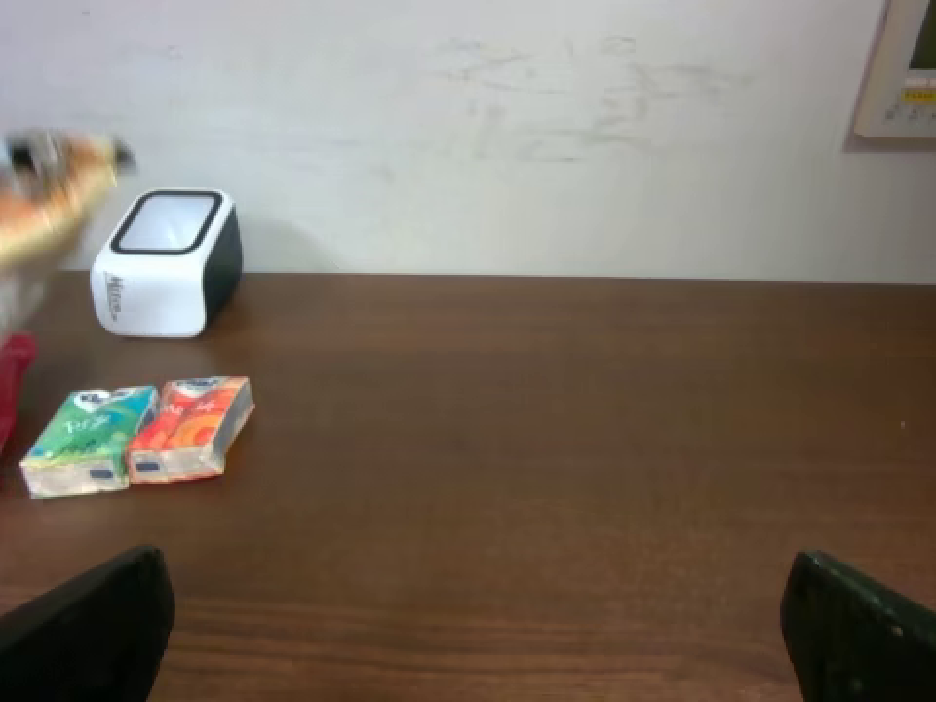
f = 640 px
Seen from the wrist camera, if the arm fetches the orange Kleenex pack and brings it back to the gripper's starting point, is the trip back a move to the left? no
Which way should the gripper drift, left or right, to bump into the orange Kleenex pack? left
Which side should I shove the packet seen at (75, 461) from, left or right, so it slides out of the frame across the closer side edge? right
